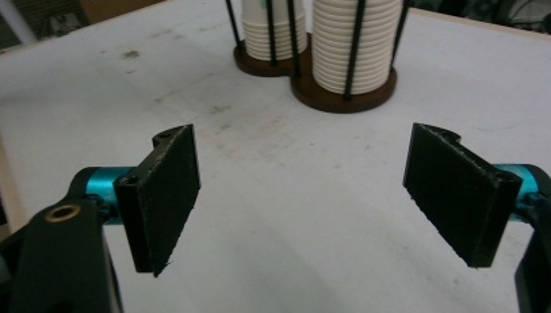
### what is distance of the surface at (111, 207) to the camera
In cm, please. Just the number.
7.9

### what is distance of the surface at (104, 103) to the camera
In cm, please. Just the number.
32.3

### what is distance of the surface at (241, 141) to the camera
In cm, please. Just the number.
25.4

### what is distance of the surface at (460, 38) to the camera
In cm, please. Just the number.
35.0

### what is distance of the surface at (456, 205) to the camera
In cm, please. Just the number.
8.5

